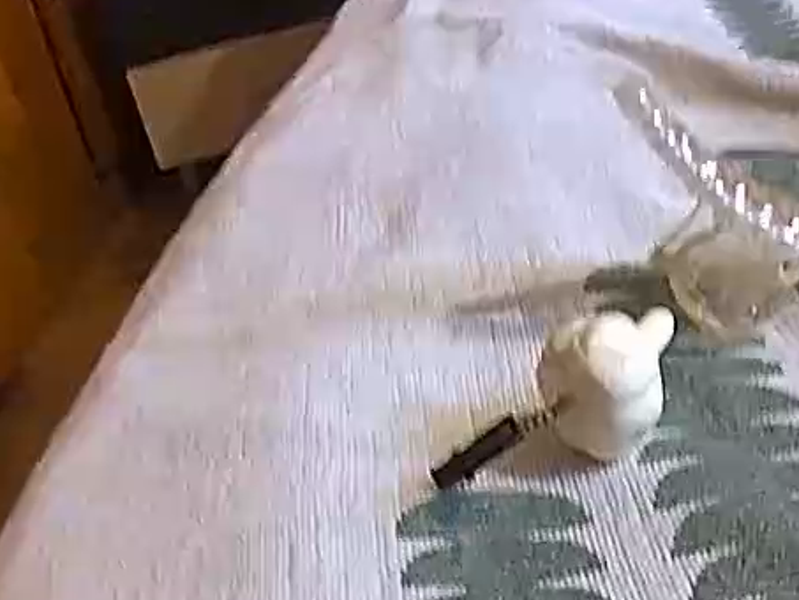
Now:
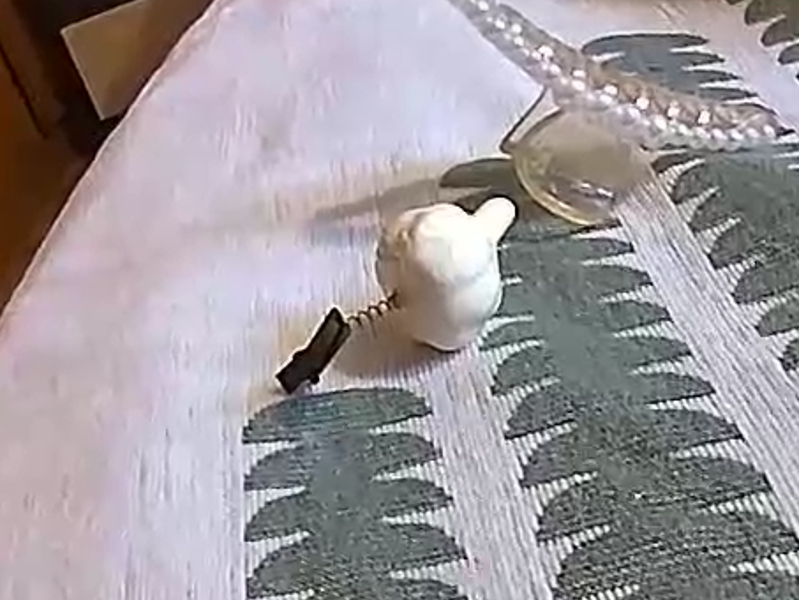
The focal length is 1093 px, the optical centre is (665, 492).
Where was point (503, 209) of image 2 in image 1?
[665, 322]
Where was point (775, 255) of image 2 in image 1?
out of view
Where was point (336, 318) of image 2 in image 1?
[506, 422]
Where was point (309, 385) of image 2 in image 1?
[462, 483]
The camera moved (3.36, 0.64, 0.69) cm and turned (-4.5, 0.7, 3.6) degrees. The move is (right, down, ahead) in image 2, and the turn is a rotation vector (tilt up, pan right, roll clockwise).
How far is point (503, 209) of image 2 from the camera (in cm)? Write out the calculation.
Match in image 1: (665, 322)
Lens distortion: too large to triangulate
Estimated depth ≈ 26.4 cm
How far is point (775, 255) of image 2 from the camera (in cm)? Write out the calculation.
Match in image 1: out of view, so can't triangulate
Estimated depth ≈ 26.7 cm
